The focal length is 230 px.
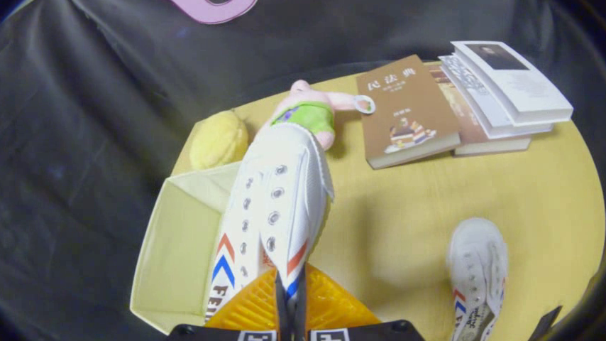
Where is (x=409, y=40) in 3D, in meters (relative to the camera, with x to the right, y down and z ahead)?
(0.332, -0.464, 0.558)

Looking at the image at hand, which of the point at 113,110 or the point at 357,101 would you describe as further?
the point at 113,110

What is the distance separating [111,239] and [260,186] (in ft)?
2.947

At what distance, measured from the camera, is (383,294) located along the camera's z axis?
0.921ft

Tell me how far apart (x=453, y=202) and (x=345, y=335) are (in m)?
0.333

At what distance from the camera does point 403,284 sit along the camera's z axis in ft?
0.908

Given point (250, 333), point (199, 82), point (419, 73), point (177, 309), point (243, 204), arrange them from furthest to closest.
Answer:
1. point (199, 82)
2. point (419, 73)
3. point (177, 309)
4. point (243, 204)
5. point (250, 333)

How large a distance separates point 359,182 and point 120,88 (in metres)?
0.975

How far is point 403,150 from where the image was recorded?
34.7cm

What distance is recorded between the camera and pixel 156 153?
0.857 metres

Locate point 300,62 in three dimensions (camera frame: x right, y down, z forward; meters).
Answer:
(-0.005, -0.418, 0.713)

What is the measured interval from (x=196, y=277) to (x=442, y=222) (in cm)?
44.0

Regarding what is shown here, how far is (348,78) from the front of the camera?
0.601m

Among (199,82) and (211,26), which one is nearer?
(211,26)

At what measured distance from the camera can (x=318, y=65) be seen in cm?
71.6

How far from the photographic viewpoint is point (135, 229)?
2.443ft

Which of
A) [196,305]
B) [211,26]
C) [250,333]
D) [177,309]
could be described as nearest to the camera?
[250,333]

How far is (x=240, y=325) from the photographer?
74mm

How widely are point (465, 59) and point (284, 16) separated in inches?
20.52

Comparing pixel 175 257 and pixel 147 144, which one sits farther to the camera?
pixel 147 144

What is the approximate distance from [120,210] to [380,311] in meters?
0.935

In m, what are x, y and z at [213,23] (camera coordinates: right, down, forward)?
(-0.286, -0.566, 0.582)

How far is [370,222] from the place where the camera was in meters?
0.355
